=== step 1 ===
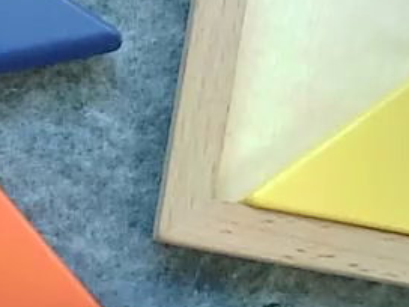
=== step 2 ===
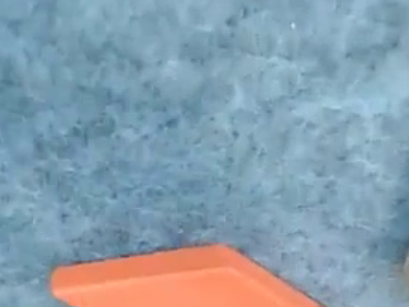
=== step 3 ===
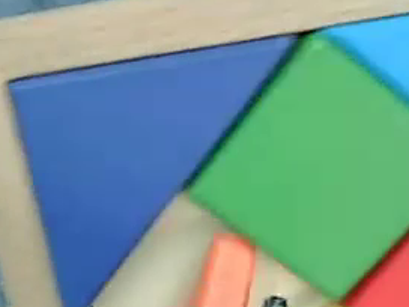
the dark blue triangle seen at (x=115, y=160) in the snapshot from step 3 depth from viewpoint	118 mm.
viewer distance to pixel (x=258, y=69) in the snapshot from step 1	140 mm.
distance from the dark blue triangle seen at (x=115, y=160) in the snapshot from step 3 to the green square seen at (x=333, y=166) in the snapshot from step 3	38 mm.
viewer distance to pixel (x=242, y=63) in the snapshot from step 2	115 mm.
